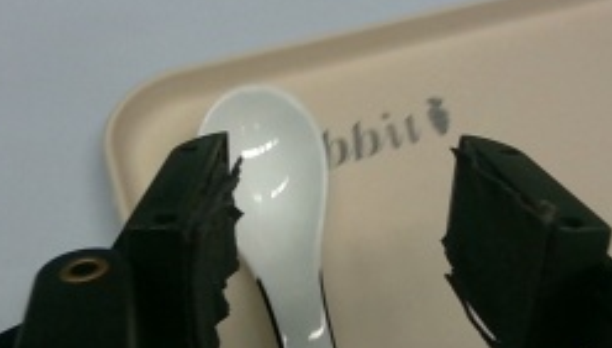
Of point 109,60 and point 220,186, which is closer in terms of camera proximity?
point 220,186

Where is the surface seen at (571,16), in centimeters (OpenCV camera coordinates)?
(13.0, -7.8, 26.3)

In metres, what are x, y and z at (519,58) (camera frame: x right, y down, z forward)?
(0.096, -0.052, 0.242)

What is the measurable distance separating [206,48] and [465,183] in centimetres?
16.7

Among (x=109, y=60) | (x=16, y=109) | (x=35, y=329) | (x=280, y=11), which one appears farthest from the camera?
(x=280, y=11)

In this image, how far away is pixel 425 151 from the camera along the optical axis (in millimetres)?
203

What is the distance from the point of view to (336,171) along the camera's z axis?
19.5 centimetres

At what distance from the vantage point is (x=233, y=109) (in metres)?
0.20

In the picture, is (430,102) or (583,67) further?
(583,67)

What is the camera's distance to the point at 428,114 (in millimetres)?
215

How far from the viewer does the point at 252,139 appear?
19.1 centimetres

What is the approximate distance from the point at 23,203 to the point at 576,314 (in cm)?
17.1

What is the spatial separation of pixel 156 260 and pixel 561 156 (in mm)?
179

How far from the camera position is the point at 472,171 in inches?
3.76

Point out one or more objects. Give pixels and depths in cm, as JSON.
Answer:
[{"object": "glossy white ceramic soup spoon", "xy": [285, 198], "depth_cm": 18.3}]

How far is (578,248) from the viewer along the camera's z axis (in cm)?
7.4

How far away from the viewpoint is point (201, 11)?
25.2cm

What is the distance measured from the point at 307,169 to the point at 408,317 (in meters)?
0.06
